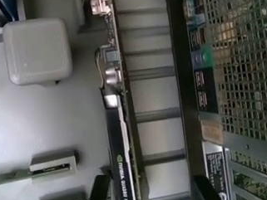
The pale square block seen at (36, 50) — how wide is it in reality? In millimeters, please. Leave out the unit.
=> 28
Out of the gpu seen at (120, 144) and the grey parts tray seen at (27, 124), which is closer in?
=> gpu
